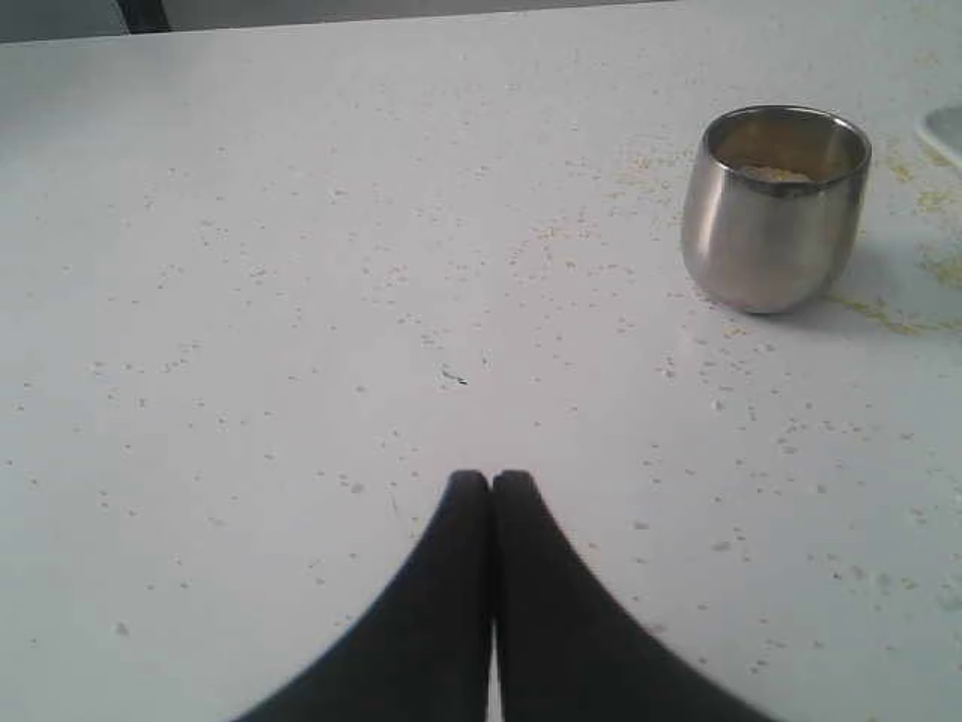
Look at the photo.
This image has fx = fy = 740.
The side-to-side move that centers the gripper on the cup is twelve centimetres right.
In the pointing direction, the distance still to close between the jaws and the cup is twenty centimetres.
